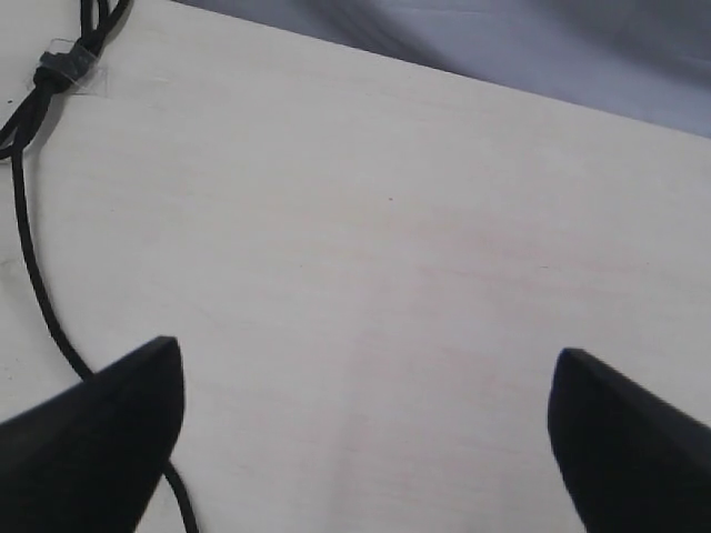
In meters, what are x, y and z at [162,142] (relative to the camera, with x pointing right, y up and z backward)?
(-0.149, 0.079, -0.426)

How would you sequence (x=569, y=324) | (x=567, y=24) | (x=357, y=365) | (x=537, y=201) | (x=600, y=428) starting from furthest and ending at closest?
1. (x=567, y=24)
2. (x=537, y=201)
3. (x=569, y=324)
4. (x=357, y=365)
5. (x=600, y=428)

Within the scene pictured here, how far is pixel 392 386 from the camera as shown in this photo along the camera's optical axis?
0.366m

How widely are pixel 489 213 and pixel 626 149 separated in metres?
0.162

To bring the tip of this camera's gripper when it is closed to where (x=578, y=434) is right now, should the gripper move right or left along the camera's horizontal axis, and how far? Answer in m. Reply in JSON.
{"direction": "right", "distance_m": 0.037}

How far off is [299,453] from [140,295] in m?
0.147

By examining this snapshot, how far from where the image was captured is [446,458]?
13.81 inches

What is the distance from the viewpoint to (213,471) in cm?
32.6

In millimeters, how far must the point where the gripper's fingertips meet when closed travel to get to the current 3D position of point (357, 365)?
253

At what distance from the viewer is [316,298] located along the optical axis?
0.387 m

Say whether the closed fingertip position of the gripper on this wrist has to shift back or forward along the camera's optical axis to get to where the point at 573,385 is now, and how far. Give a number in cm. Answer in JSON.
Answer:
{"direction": "back", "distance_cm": 2.0}

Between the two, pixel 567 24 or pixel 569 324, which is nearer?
pixel 569 324

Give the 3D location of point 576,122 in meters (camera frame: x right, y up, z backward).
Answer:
(0.203, 0.113, -0.508)

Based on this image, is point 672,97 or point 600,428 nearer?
point 600,428

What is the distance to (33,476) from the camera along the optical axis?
2.62 inches

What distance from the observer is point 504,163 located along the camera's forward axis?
1.549 feet

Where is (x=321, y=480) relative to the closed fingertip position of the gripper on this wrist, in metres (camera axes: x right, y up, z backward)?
(-0.022, -0.109, -0.213)

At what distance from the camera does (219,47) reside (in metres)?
0.481

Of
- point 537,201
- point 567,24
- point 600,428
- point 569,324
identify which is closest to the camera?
point 600,428

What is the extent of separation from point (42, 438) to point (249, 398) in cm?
28.3

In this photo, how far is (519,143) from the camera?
485 mm

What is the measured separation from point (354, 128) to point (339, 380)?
21.4cm

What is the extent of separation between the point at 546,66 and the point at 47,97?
25.69 inches

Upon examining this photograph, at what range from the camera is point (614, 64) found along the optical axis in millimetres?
779

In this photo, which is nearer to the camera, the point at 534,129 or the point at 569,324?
the point at 569,324

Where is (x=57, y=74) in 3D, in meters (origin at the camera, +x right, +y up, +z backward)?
(-0.225, 0.128, -0.417)

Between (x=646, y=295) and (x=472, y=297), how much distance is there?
0.142m
